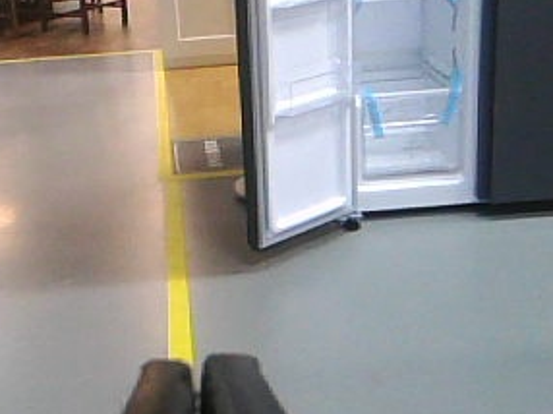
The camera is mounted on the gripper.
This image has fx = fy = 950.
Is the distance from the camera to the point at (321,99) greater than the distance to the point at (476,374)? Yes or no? yes
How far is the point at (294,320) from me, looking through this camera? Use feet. Depth: 7.1 feet.
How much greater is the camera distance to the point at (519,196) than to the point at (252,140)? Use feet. About 1.2 feet.
